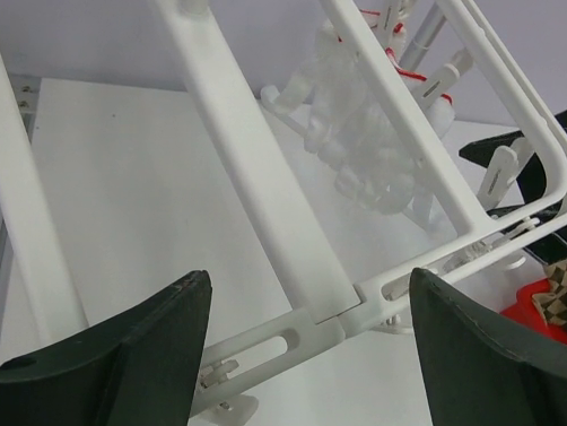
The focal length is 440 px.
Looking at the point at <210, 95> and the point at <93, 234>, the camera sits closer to the point at <210, 95>.
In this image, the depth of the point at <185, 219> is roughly 607 millimetres.
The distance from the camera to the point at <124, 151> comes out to 639 millimetres.
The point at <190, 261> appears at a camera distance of 577 millimetres.
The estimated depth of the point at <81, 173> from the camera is 604 millimetres.
